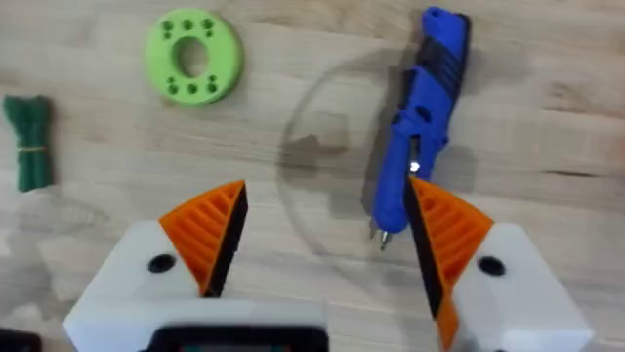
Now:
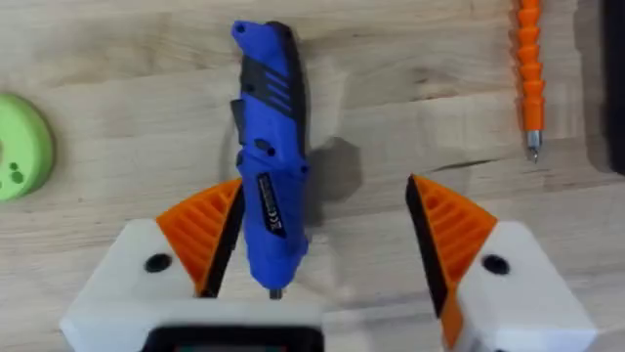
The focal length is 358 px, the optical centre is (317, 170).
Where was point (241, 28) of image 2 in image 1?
[435, 13]
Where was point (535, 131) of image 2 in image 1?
out of view
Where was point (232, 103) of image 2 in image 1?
[404, 72]
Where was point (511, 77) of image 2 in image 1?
out of view
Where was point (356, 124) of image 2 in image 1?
[491, 116]
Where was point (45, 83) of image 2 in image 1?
[250, 18]
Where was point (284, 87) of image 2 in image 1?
[454, 69]
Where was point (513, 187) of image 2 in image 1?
[606, 204]
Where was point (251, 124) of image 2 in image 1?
[416, 93]
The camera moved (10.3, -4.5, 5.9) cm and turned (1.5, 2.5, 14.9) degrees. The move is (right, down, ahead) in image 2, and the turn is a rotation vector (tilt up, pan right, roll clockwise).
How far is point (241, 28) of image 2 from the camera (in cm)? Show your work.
Same point in image 1: (435, 13)
Lens distortion: small
Corrected for the turn = (435, 13) rotated by (-1.5, -2.5, -14.9) degrees = (375, 3)
Shift in x = 375 - 241 = 134 px
Pixels from centre = 375 - 317 = 58 px
Depth = (focal length × move right - pixels from centre × move ahead) / shift = (358 × 10.3 - 58 × 5.9) / 134 = (3687.4 - 342.2) / 134 = 3345.2 / 134 = 25.0 cm
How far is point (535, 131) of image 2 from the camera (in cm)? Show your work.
Same point in image 1: out of view, so can't triangulate
Depth by eye ≈ 28.8 cm
